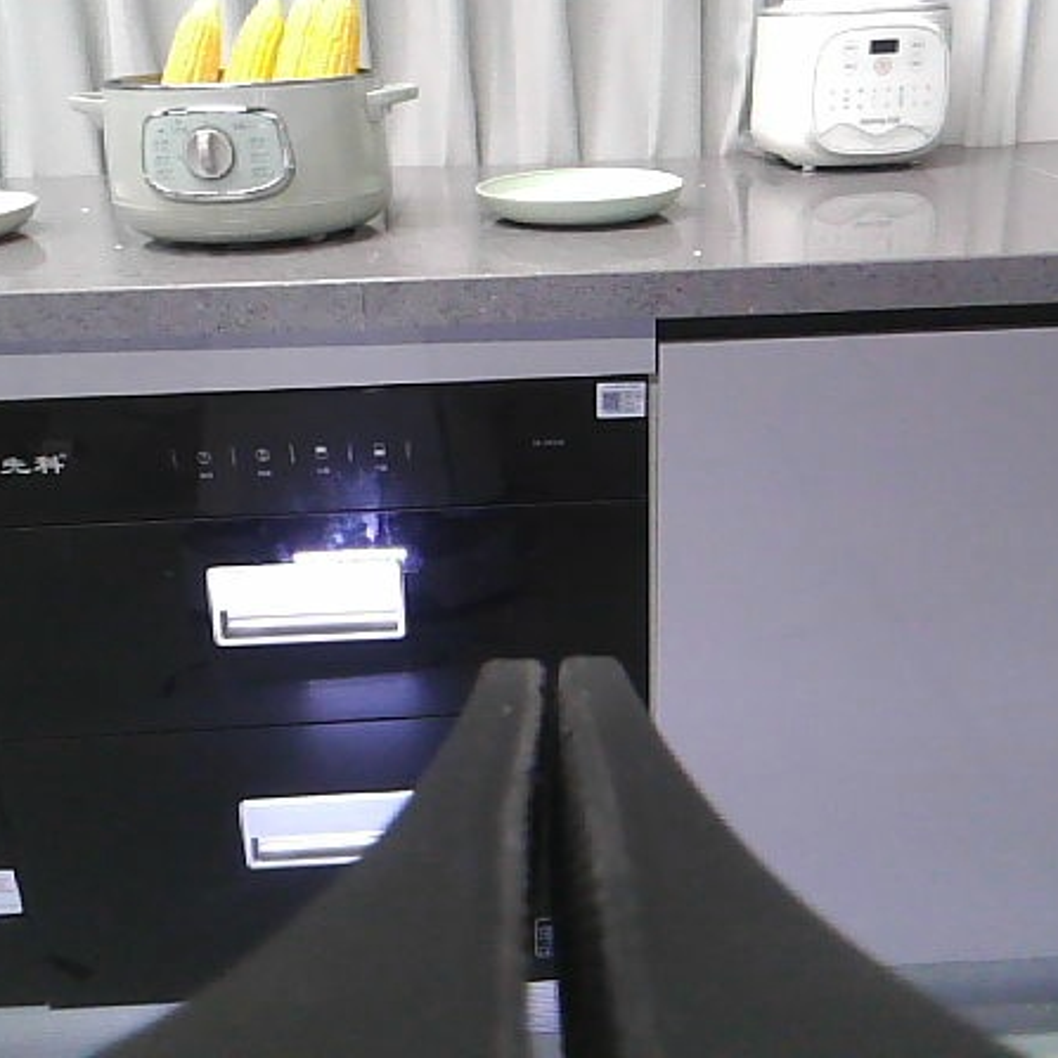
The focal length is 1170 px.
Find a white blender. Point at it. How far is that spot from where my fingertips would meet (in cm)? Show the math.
Where the fingertips would meet: at (551, 749), depth ≈ 12.0 cm
White blender: at (850, 53), depth ≈ 126.6 cm
Ahead = object depth − fingertip depth = 126.6 − 12.0 = 114.6 cm
Right of the fingertips ≈ 32.3 cm
Down from the fingertips ≈ -46.4 cm
Straight-line distance = √(ahead² + right² + down²) = √(114.6² + 32.3² + (-46.4)²) = 127.8 cm
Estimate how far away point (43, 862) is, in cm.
112.2
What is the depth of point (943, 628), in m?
1.044
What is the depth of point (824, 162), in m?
1.330
